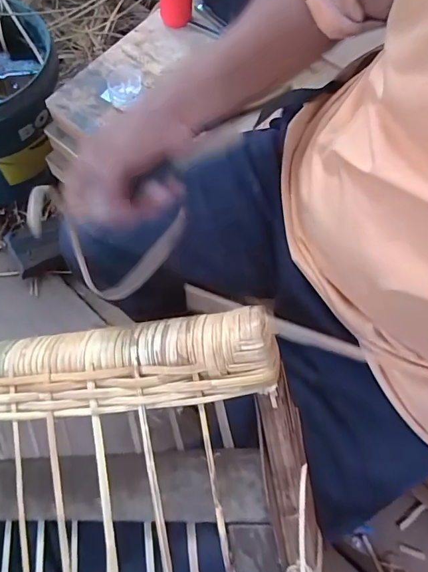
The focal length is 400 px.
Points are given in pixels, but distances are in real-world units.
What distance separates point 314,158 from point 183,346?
20.3 centimetres

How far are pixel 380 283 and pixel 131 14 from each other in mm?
1024

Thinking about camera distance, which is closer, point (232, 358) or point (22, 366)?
point (232, 358)

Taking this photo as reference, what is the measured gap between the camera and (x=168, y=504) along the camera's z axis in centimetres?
43.1

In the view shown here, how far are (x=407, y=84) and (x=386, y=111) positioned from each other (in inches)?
0.97

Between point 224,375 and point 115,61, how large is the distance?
1.731ft

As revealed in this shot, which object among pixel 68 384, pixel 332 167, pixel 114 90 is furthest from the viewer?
pixel 114 90

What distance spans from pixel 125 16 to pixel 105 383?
3.317 ft

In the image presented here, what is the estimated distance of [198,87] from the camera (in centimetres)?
33.1

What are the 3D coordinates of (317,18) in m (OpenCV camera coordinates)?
(0.090, -0.231, 0.305)

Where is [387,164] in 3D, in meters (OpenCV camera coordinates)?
(0.117, -0.086, 0.270)

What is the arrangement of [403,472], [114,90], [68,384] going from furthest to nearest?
[114,90]
[403,472]
[68,384]

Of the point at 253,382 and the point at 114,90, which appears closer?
the point at 253,382

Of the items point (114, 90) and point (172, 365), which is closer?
point (172, 365)

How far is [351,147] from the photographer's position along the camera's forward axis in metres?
0.297

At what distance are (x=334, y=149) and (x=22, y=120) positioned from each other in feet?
1.763

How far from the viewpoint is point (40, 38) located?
2.095 ft

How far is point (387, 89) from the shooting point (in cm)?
25.4

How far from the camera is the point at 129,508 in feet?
1.451

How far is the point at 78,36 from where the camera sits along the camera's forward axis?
0.960 meters

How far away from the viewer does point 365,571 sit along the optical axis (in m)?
0.794

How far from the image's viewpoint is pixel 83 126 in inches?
21.83

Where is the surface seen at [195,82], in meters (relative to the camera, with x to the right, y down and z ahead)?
(-0.017, -0.188, 0.329)
